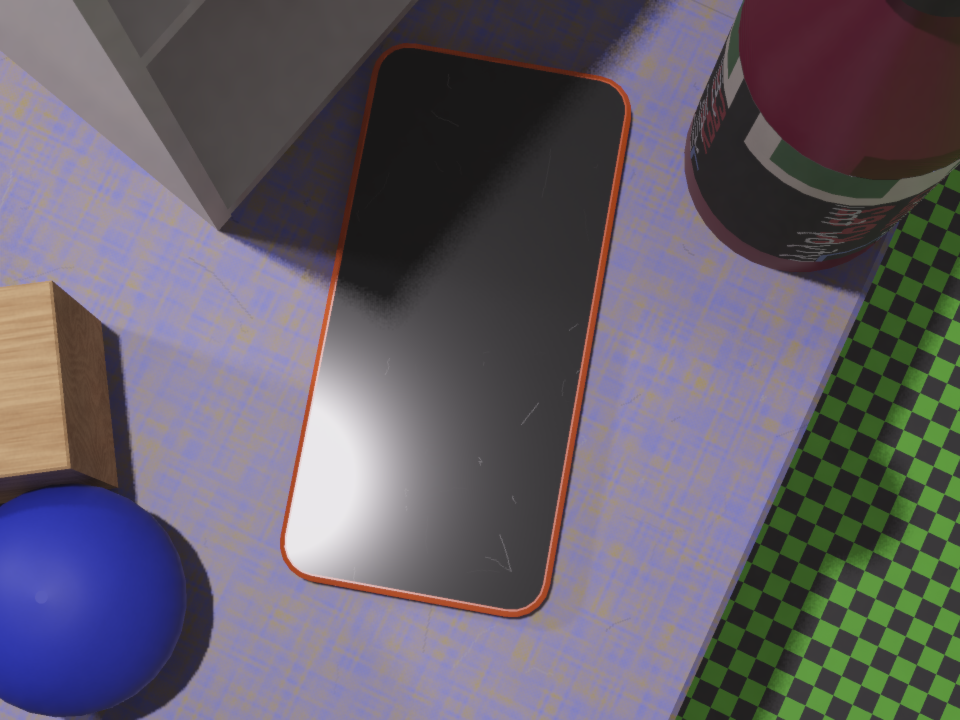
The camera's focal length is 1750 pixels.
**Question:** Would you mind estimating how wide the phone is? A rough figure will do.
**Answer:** The width across the phone works out to 8 cm.

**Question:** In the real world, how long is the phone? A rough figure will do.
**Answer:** The real-world length of the phone comes to approximately 16 cm.

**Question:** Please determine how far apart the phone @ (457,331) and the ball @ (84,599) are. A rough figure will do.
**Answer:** The direct distance between the phone @ (457,331) and the ball @ (84,599) works out to 13 cm.

